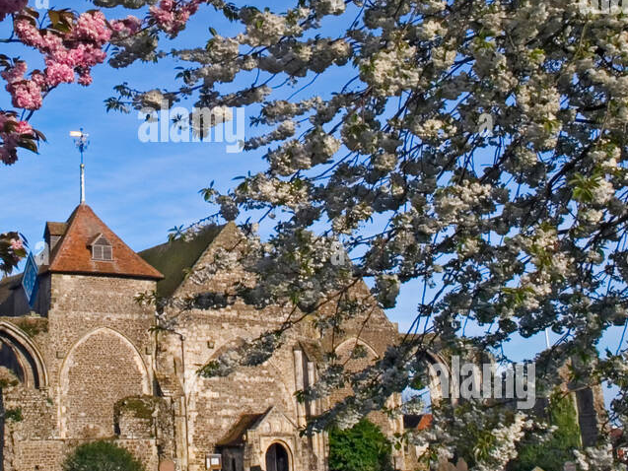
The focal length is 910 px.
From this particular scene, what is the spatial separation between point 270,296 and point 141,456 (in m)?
26.0

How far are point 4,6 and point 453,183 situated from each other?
3453 millimetres

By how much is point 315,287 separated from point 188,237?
154 cm

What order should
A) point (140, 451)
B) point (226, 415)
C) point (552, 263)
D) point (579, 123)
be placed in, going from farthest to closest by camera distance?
1. point (226, 415)
2. point (140, 451)
3. point (579, 123)
4. point (552, 263)

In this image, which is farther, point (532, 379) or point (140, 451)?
point (140, 451)

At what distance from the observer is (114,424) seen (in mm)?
34209

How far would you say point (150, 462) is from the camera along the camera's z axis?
31.7 m

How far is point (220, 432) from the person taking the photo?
124ft

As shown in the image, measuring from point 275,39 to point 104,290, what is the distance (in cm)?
3077

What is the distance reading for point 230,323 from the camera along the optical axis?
38938 millimetres

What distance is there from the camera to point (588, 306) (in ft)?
23.6

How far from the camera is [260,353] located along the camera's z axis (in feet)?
26.4

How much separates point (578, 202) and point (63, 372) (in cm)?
3034

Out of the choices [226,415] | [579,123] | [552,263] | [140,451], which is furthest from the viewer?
[226,415]

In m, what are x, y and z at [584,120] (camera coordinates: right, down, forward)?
(2.09, -0.91, 7.42)

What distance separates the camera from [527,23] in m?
5.67

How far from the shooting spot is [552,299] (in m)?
7.17

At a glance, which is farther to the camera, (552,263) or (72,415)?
(72,415)

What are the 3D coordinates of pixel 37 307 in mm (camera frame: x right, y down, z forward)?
(-11105, 2953, 35708)

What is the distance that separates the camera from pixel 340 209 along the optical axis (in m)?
7.17

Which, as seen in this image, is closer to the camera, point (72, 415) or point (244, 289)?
point (244, 289)

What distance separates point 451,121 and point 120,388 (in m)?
30.3

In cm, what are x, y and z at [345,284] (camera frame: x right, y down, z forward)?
(24, 38, 737)
